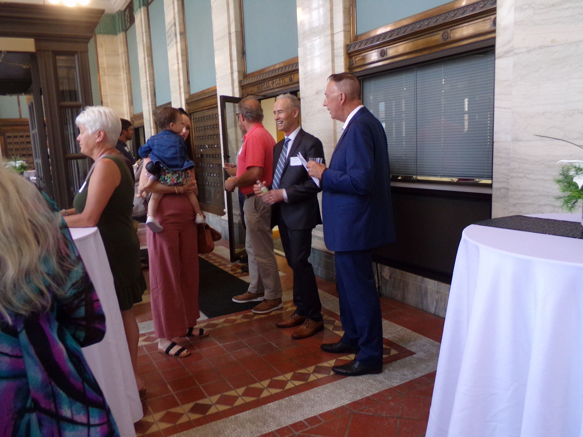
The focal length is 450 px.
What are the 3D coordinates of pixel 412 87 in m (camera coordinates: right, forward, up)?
(1.09, 4.03, 1.18)

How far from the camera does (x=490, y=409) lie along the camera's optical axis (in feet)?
4.95

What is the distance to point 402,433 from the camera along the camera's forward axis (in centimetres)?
228

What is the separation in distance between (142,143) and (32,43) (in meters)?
8.62

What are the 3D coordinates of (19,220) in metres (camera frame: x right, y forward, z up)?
(-0.61, 1.01, 0.00)

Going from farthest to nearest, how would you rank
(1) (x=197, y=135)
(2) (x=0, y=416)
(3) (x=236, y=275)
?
(1) (x=197, y=135) > (3) (x=236, y=275) > (2) (x=0, y=416)

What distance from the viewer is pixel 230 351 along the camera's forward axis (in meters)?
3.32

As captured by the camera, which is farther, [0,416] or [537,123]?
[537,123]

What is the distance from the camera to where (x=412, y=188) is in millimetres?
4059

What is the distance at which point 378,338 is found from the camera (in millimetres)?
2842

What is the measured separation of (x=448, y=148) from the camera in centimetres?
378

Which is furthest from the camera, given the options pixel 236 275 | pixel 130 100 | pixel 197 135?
pixel 130 100

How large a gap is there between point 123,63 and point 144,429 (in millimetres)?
12512

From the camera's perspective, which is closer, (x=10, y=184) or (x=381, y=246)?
(x=10, y=184)

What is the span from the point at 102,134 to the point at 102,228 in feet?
1.64

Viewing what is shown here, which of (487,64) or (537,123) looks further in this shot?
(487,64)

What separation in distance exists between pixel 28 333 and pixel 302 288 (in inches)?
103

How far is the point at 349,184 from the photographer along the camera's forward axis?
8.56 feet

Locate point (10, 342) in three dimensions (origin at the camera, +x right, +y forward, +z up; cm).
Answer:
(-63, 101, -28)

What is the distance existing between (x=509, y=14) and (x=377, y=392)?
258cm

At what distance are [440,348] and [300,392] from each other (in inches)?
39.0

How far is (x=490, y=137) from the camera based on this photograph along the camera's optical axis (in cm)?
342

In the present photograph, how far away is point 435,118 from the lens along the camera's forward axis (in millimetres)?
3857
